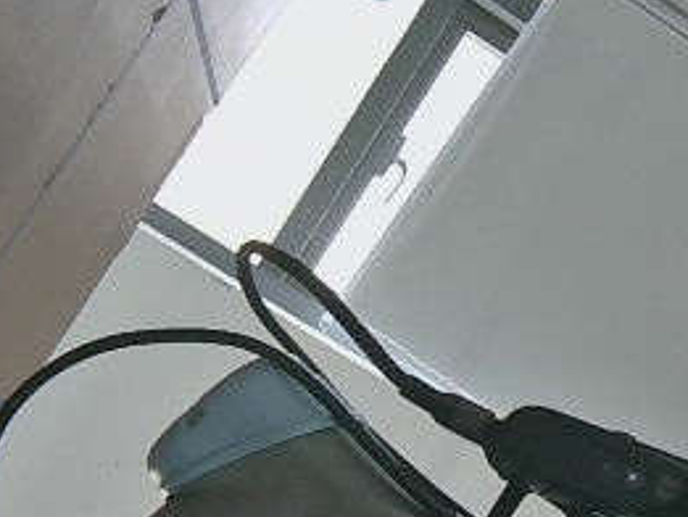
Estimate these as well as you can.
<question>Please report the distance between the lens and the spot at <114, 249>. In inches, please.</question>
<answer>About 53.6 inches from the camera.</answer>
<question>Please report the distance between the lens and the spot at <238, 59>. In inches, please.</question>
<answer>About 54.5 inches from the camera.</answer>
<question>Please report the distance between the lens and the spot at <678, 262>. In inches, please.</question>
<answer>About 106.5 inches from the camera.</answer>
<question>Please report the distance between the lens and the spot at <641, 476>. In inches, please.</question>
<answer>About 14.8 inches from the camera.</answer>
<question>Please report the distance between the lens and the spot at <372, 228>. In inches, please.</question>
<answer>About 112.3 inches from the camera.</answer>
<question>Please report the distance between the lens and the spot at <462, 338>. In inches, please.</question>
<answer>About 105.2 inches from the camera.</answer>
